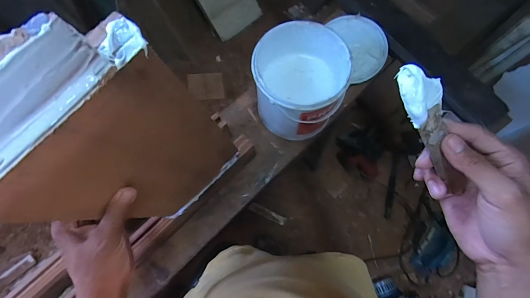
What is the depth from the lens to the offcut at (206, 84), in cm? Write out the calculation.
Opposite edges: (187, 86), (223, 86)
Real size across the view ≈ 15.8 cm
Size in pixels = 223 - 187 = 36 px
Focal length ≈ 300 px
Depth = focal length * real size / size in pixels = 300 * 15.8 / 36 = 131.7 cm
